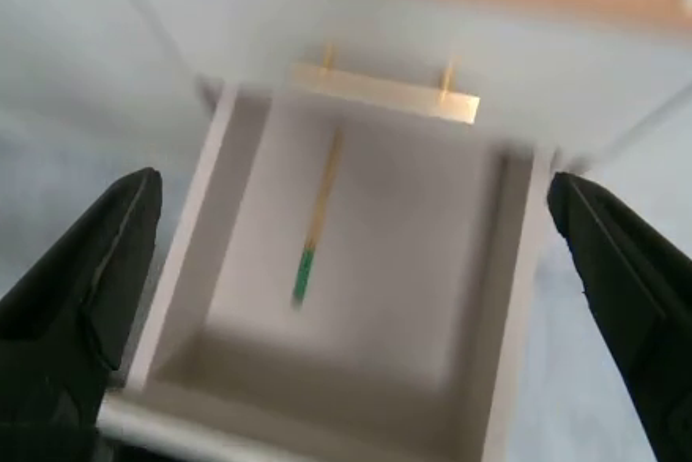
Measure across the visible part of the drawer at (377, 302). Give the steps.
True size ≈ 32.7 cm
Edge pixels: (168, 259), (524, 333)
Apparent size = √((524 − 168)² + (333 − 259)²) = 364 px
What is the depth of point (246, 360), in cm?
60.7
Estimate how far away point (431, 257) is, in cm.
60.3
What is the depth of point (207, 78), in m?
0.408
